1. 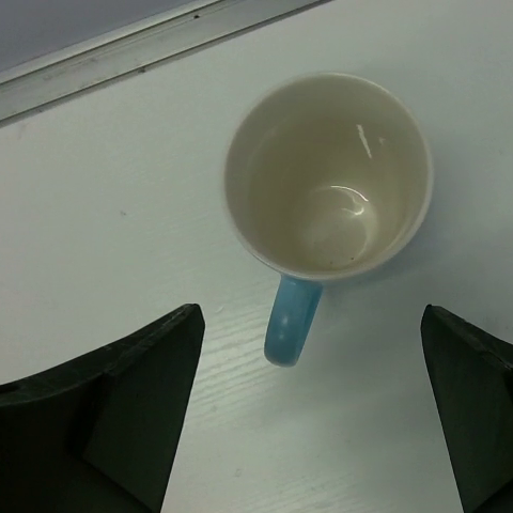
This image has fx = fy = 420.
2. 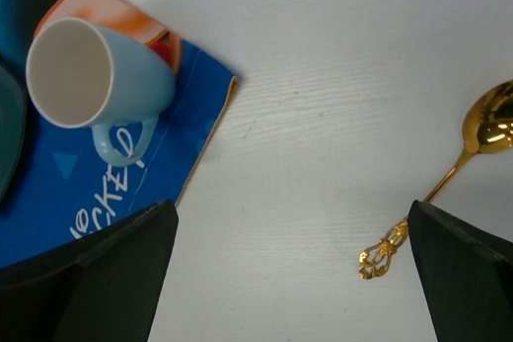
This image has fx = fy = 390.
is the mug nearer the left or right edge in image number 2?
Left.

